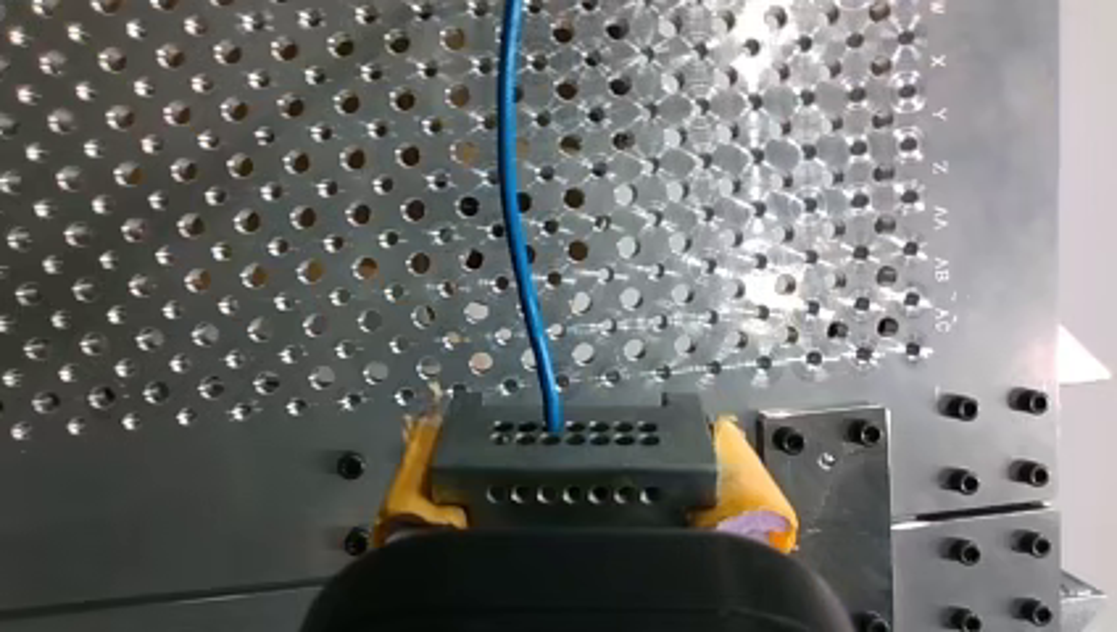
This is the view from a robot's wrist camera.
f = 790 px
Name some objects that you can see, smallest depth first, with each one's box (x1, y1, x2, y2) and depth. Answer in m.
1. perforated metal plate: [0, 0, 1056, 608]; 0.292 m
2. black screw: [337, 453, 366, 479]; 0.302 m
3. black screw: [848, 421, 883, 448]; 0.307 m
4. black screw: [342, 527, 371, 556]; 0.307 m
5. black screw: [775, 427, 806, 456]; 0.310 m
6. gray metal plate: [759, 406, 893, 624]; 0.315 m
7. black screw: [940, 395, 980, 421]; 0.316 m
8. black screw: [1009, 390, 1051, 416]; 0.319 m
9. black screw: [946, 469, 980, 495]; 0.319 m
10. black screw: [948, 540, 983, 566]; 0.323 m
11. black screw: [1017, 532, 1054, 558]; 0.324 m
12. black screw: [1014, 461, 1051, 487]; 0.325 m
13. gray metal plate: [893, 508, 1062, 629]; 0.327 m

